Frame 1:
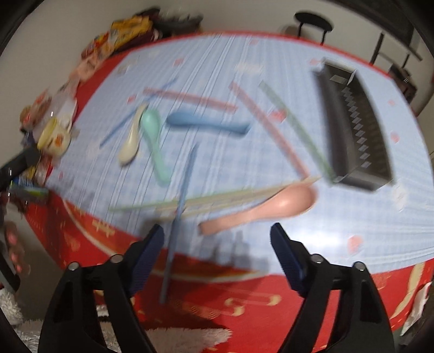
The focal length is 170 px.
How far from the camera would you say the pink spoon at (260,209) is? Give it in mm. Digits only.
181
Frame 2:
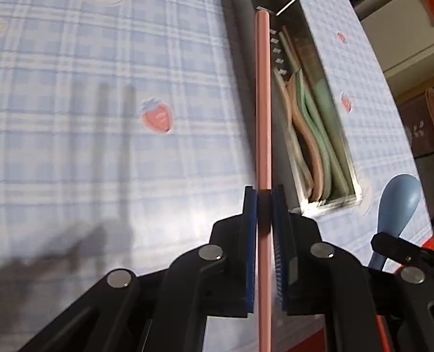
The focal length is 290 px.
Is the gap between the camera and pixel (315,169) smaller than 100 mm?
nope
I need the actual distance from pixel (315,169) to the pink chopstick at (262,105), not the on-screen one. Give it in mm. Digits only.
192
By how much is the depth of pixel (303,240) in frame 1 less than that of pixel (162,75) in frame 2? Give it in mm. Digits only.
73
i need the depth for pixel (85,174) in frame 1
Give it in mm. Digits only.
274
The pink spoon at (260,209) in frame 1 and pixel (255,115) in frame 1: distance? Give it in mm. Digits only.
149
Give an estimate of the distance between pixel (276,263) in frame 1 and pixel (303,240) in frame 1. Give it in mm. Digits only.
43
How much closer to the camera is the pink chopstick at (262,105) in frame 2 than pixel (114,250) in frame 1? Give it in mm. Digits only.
86
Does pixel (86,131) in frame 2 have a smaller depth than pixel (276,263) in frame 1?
nope
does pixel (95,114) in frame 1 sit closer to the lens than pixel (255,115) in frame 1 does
nope
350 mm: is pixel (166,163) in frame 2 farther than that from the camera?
nope
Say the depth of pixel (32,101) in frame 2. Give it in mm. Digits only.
181
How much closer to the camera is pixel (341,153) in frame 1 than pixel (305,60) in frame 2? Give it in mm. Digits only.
132
